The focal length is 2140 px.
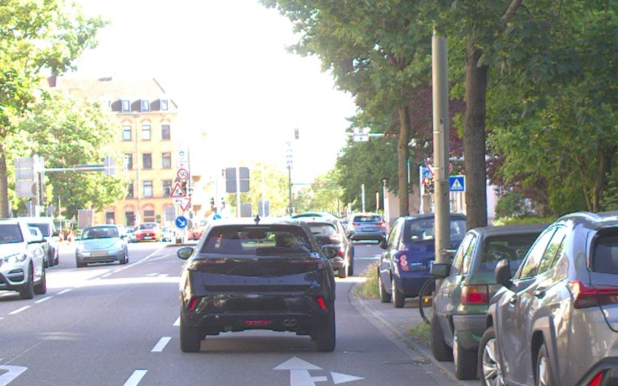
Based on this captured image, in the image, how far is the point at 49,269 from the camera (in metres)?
42.9

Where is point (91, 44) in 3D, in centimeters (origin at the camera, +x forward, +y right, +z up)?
(6760, -685, 466)

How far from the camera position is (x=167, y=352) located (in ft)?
80.1

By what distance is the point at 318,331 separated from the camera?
23738 millimetres

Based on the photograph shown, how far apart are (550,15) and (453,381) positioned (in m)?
7.07

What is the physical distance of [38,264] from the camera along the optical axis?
4272 centimetres

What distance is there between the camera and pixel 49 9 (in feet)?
218

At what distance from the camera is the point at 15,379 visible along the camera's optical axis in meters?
20.4

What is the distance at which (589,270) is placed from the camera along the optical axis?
13647mm

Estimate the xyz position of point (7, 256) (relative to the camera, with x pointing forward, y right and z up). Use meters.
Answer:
(42.55, -5.99, -1.26)

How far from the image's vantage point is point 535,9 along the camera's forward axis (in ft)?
84.7

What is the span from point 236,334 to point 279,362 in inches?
55.7

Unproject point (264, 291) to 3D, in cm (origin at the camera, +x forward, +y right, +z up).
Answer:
(2338, -49, -107)

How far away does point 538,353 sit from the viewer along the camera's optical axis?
1518 centimetres
